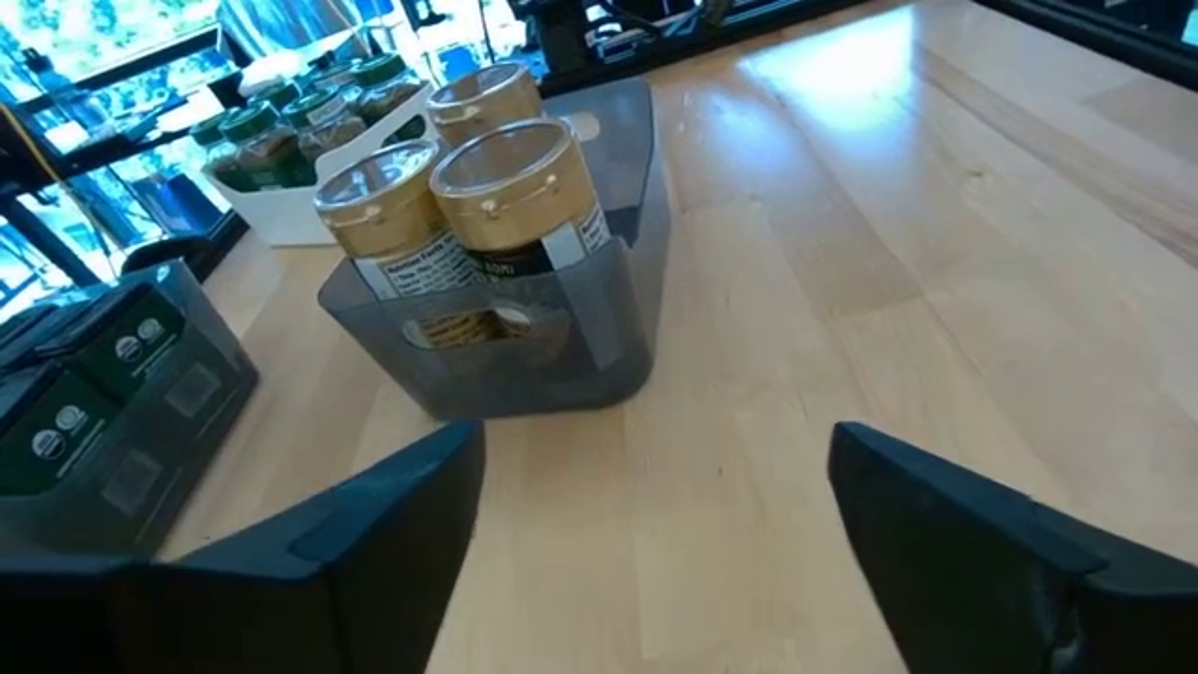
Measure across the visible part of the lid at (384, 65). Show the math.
Actual span ≈ 4.0 cm
Endpoints: (357, 80), (402, 57)
Span in the image = √((402 - 357)² + (80 - 57)²) = 51 px
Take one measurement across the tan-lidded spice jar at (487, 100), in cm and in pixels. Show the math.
Actual span ≈ 5.5 cm
Endpoints: (432, 120), (535, 84)
Span in the image = √((535 - 432)² + (120 - 84)²) = 109 px
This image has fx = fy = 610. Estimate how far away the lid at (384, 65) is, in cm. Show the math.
Distance from the camera = focal length · actual span / span in the image = 610 · 4.0 / 51 = 47.8 cm
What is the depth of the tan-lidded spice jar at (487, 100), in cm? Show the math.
Distance from the camera = focal length · actual span / span in the image = 610 · 5.5 / 109 = 30.8 cm
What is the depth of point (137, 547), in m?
0.285
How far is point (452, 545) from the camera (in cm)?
8.8
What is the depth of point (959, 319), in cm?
25.0
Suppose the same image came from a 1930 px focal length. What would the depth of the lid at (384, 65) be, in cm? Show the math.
Distance from the camera = focal length · actual span / span in the image = 1930 · 4.0 / 51 = 151.4 cm
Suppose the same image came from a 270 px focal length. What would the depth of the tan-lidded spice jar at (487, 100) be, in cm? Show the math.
Distance from the camera = focal length · actual span / span in the image = 270 · 5.5 / 109 = 13.6 cm
